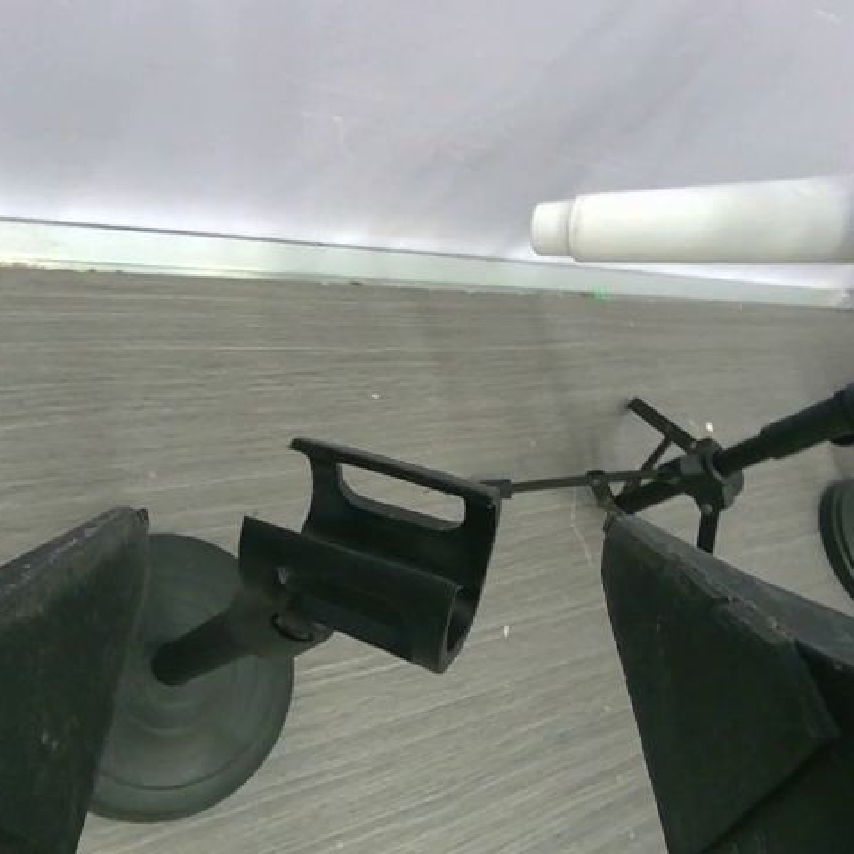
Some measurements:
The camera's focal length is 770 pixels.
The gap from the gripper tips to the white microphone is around 241 mm.
